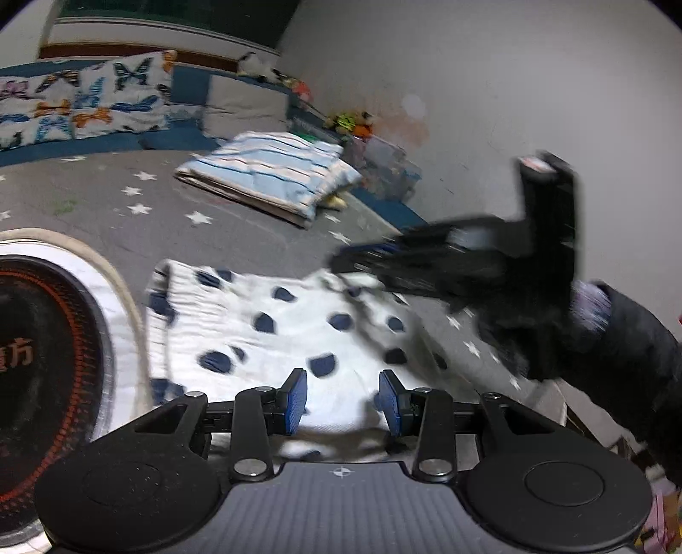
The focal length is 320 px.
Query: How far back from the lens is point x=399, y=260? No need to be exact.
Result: Somewhere near 0.22 metres.
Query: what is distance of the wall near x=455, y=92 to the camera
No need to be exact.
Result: It's roughly 1.53 metres from the lens.
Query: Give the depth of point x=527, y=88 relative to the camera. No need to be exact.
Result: I'd estimate 1.25 metres.
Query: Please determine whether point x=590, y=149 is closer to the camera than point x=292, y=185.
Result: no
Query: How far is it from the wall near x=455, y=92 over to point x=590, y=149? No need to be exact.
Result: Somewhere around 0.87 metres.
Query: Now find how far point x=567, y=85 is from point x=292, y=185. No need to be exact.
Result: Just about 1.75 metres.
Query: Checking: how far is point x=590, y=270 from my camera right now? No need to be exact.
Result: Maybe 1.30 metres.
